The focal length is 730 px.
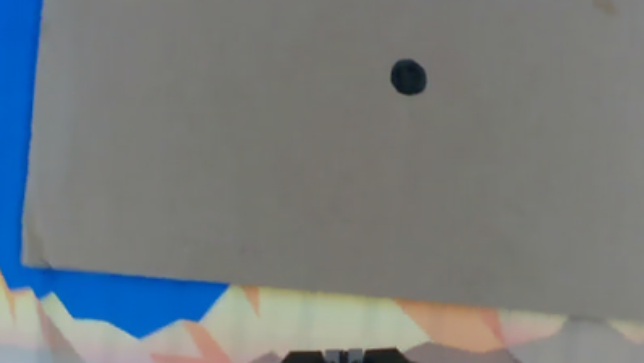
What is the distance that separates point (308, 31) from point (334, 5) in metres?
0.017

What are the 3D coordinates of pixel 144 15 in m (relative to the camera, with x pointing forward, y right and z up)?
(0.354, -0.085, 0.080)

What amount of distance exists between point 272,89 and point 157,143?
0.198ft

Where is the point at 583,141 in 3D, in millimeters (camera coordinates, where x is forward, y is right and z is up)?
(337, 122, 18)

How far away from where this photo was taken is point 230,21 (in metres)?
0.350

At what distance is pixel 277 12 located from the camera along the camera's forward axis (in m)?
0.349

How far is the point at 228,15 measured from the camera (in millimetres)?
351

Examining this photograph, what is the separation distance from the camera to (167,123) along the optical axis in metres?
0.352

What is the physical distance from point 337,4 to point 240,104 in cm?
6.6

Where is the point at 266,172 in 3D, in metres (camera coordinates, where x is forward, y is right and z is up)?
(0.347, -0.026, 0.004)

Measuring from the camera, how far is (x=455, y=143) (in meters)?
0.340

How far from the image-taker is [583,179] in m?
0.336

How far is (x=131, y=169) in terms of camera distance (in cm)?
35.2

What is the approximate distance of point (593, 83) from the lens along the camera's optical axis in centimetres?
33.7

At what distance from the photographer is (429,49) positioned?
0.342 m
